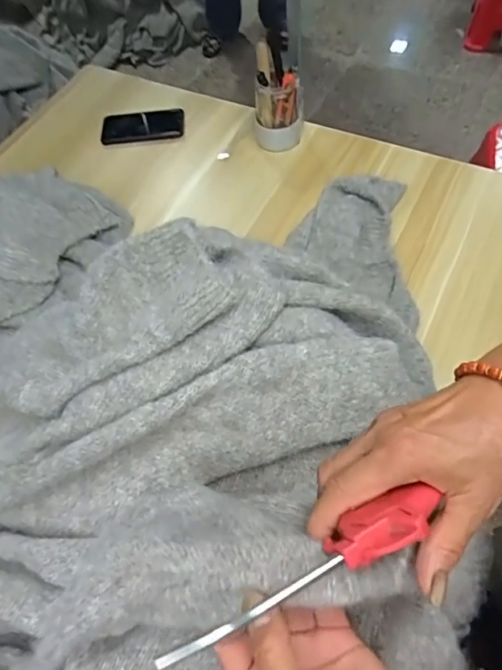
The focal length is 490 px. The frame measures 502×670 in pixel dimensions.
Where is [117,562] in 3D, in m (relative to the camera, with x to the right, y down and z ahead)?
(-0.086, 0.145, 0.312)

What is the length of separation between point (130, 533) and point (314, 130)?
2.472 feet

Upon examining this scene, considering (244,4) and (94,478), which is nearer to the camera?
(94,478)

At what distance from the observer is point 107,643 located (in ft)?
1.119

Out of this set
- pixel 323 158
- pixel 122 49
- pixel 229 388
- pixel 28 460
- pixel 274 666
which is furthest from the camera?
pixel 122 49

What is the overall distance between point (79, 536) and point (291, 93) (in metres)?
0.705

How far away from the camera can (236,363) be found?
446 mm

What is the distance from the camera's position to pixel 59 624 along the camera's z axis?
0.325 m

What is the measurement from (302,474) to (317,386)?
85mm

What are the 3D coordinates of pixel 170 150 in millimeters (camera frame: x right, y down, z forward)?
(-149, -343, 909)

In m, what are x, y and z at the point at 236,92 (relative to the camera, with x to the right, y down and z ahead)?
(-0.059, -1.024, 2.060)

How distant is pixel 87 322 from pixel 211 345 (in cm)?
14.7

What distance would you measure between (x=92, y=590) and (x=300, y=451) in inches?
8.19

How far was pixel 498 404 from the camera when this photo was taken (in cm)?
28.0

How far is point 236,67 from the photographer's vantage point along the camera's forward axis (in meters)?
2.063

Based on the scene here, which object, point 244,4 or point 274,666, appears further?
point 244,4

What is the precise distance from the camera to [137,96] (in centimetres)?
95.6

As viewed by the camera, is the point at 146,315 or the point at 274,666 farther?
the point at 146,315

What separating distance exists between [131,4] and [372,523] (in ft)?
8.101

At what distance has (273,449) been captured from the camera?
444 mm

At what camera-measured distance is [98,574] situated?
0.318 metres

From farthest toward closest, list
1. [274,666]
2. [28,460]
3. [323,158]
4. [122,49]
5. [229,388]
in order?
[122,49] > [323,158] > [28,460] > [229,388] > [274,666]

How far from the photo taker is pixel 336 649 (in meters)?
0.284
